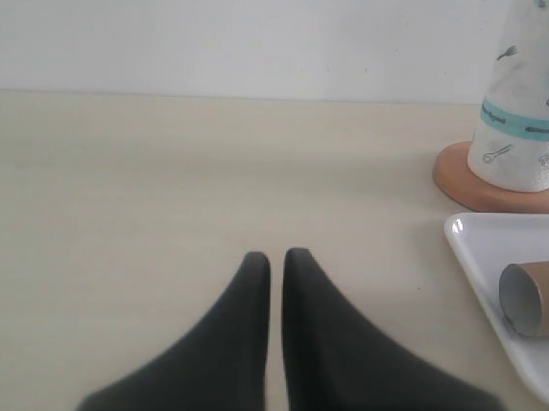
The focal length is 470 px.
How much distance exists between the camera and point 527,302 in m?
0.328

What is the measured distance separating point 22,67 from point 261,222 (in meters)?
0.444

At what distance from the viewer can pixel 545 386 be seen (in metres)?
0.306

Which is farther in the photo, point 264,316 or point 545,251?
point 545,251

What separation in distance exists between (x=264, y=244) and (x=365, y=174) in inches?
6.42

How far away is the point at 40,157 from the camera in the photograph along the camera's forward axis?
52.7 centimetres

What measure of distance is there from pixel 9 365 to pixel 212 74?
45.3 centimetres

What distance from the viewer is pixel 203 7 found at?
60.0cm

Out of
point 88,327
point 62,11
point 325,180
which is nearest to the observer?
point 88,327

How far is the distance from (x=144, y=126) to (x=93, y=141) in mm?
65

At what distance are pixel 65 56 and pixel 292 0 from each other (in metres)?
0.316

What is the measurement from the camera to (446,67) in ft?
2.135

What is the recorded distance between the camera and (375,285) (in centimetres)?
38.1

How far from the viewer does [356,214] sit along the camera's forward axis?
0.459m

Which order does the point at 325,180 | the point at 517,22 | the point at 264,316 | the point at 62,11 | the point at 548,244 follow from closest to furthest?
the point at 264,316
the point at 517,22
the point at 548,244
the point at 325,180
the point at 62,11

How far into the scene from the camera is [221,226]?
1.434 ft

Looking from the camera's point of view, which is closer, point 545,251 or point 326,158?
point 545,251

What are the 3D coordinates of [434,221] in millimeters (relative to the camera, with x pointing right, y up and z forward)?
(152, -15, 452)

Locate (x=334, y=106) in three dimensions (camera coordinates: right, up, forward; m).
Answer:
(0.086, 0.141, 0.668)

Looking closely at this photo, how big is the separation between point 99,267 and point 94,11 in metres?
0.380

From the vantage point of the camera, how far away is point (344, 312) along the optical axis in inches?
3.38

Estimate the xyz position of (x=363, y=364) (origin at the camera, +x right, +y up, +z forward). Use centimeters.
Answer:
(1.2, -2.2, 6.8)

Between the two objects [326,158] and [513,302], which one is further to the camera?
[326,158]
